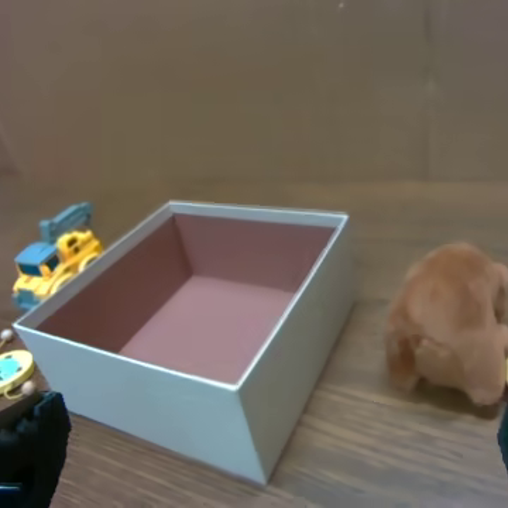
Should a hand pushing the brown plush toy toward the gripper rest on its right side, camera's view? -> yes
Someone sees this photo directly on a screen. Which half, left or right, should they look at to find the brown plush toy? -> right
